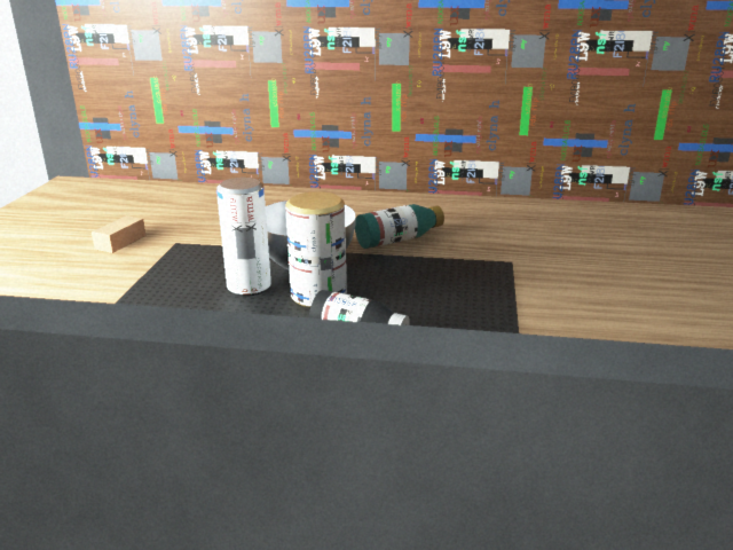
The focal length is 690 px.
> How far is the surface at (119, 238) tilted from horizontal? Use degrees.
89 deg.
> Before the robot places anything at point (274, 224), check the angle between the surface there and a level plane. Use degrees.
70 deg.
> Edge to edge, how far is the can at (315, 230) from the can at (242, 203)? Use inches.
1.2 inches.
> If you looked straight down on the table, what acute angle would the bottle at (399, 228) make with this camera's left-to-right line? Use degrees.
28 deg.
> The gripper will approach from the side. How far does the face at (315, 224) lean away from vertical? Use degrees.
0 deg.
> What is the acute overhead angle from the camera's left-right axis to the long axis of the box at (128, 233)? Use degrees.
65 deg.
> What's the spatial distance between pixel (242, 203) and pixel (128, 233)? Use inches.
10.8 inches.
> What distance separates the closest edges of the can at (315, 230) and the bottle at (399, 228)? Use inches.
4.2 inches.
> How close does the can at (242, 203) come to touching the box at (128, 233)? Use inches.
8.0 inches.
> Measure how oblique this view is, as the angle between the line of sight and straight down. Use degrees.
64 deg.
